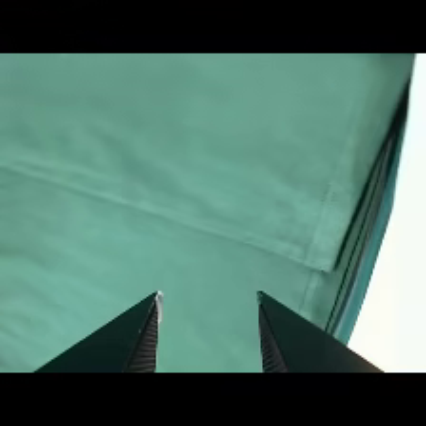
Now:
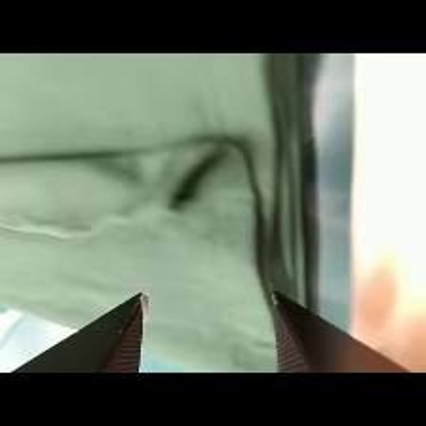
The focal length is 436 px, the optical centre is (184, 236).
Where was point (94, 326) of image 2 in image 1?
on the gripper
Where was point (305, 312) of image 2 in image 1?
on the gripper
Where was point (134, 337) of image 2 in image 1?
on the gripper
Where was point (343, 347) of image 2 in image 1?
on the gripper
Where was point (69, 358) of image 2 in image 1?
on the gripper
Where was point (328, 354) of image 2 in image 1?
on the gripper
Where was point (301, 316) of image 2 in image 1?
on the gripper
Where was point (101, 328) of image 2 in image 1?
on the gripper
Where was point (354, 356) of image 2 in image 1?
on the gripper
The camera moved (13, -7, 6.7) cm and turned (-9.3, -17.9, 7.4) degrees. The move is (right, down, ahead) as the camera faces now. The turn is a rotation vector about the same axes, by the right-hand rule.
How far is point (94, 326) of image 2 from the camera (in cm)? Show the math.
Match in image 1: it moves with the camera, so can't triangulate
Estimated depth: about 13.5 cm
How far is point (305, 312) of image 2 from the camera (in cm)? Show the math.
Match in image 1: it moves with the camera, so can't triangulate
Estimated depth: about 14.1 cm
